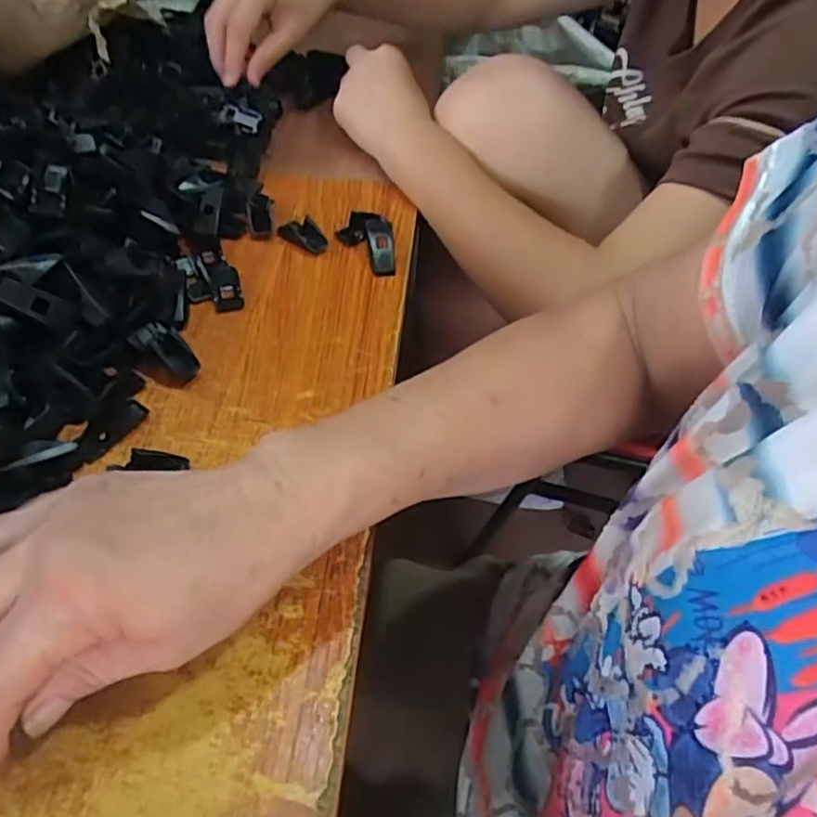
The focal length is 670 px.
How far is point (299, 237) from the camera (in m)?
0.476
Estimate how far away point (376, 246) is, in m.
0.478
